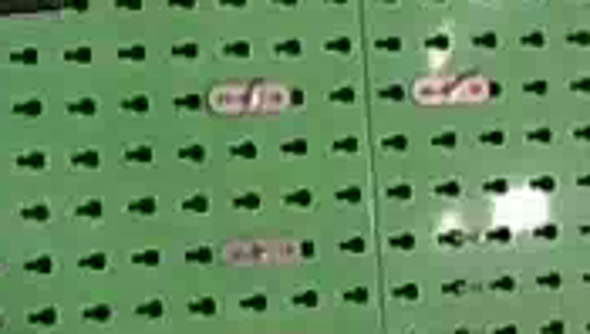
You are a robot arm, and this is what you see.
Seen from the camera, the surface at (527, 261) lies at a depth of 713 mm.
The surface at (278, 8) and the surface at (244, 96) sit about 94 mm from each other.
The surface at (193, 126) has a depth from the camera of 740 mm.
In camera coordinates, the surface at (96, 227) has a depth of 728 mm.
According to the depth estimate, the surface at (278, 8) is 753 mm from the camera.
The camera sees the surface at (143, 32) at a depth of 754 mm.
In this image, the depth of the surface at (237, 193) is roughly 729 mm.
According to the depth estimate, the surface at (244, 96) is 738 mm from the camera.
